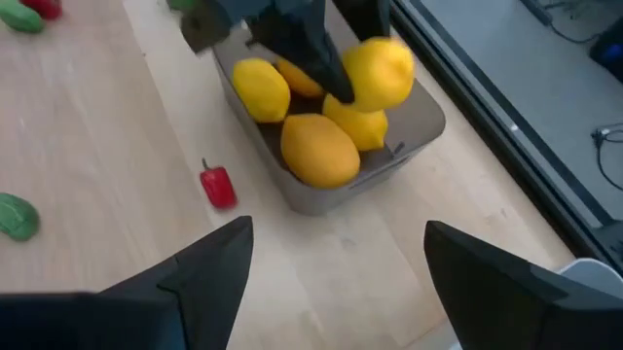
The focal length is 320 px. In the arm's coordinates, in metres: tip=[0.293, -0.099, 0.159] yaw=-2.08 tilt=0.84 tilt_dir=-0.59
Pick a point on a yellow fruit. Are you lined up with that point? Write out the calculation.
Yellow fruit: at (318, 150)
Spot straight below the gripper: (307, 294)
Gap right in the picture ≈ 0.003 m
Gap up in the picture ≈ 0.100 m
Picture right, in the arm's axes = (cos(yaw), sin(yaw)) = (cos(-2.08), sin(-2.08)) = (-0.487, -0.873)
Picture up, in the arm's axes = (-sin(yaw), cos(yaw)) = (0.873, -0.487)
Move = gap right × picture right + gap up × picture up = 0.003 × (-0.487, -0.873) + 0.100 × (0.873, -0.487) = (0.086, -0.051) m
Target = tip + move = (0.293, -0.099) + (0.086, -0.051) = (0.379, -0.150) m
Distance to move = √(0.086² + (-0.051)²) = 0.100 m
Lined up (within 0.02 m)? 0.100 ≥ 0.02, so no
